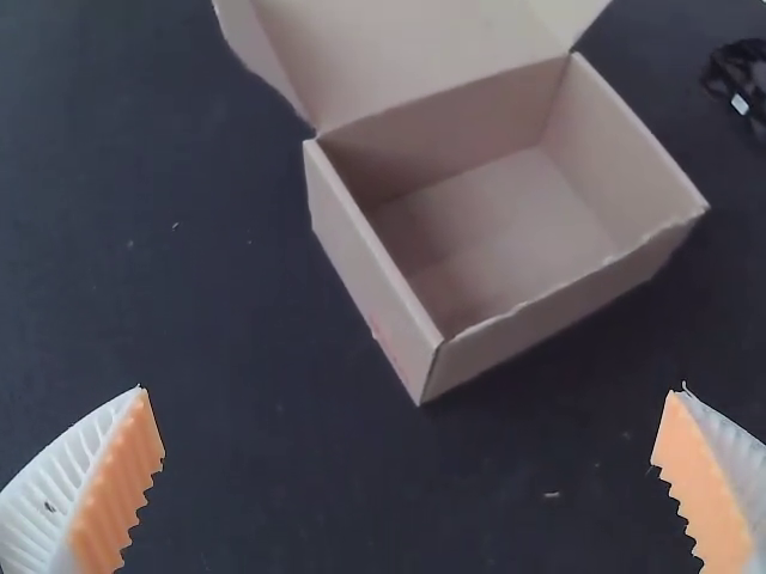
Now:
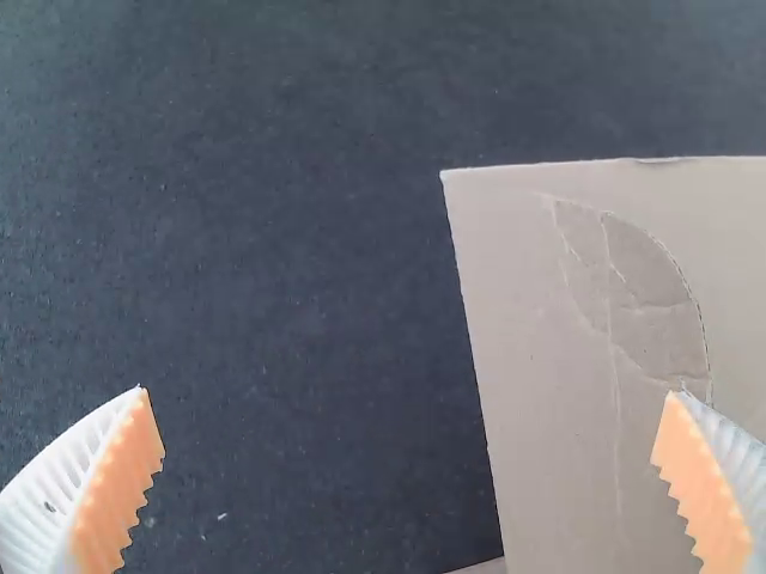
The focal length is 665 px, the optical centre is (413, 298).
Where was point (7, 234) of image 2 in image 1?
[25, 136]
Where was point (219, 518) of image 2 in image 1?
[174, 228]
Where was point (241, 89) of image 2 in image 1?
[158, 22]
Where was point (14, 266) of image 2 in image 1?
[32, 148]
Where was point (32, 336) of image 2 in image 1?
[48, 177]
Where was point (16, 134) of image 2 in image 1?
[20, 89]
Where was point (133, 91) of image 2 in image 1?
[92, 44]
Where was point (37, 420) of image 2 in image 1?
[55, 218]
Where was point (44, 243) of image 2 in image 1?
[50, 131]
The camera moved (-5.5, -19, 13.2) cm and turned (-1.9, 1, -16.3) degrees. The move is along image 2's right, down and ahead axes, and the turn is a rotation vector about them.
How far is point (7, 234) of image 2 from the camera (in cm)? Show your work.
Same point in image 1: (25, 136)
Lens distortion: too large to triangulate
Depth ≈ 27.5 cm
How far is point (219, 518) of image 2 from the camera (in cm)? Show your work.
Same point in image 1: (174, 228)
Lens distortion: too large to triangulate
Depth ≈ 25.3 cm
